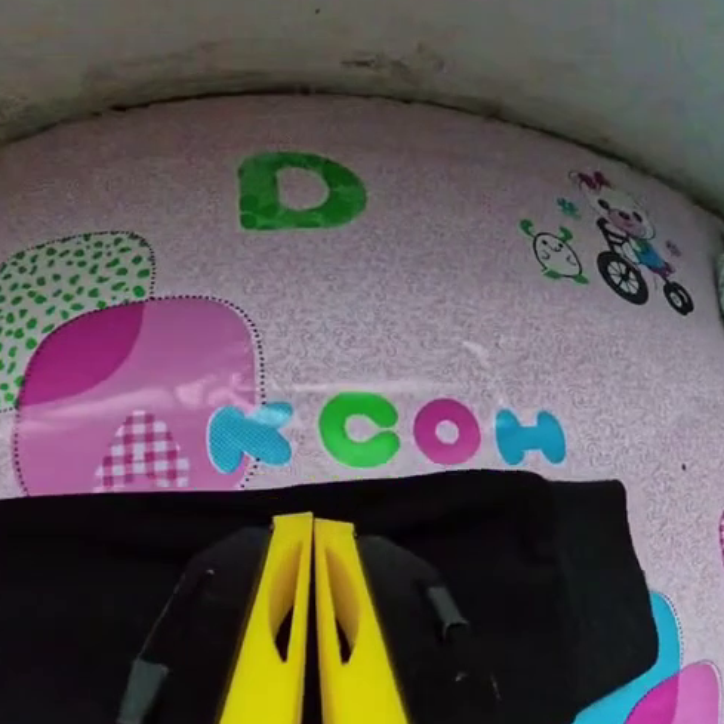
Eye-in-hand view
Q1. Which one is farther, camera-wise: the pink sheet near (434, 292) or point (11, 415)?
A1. pink sheet near (434, 292)

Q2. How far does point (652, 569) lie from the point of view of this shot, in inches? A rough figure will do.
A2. 8

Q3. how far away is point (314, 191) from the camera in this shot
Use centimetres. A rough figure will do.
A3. 28

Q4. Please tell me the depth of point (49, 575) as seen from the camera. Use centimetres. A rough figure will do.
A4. 13

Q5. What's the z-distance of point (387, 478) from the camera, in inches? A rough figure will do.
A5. 7

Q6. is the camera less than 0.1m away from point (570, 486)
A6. Nope

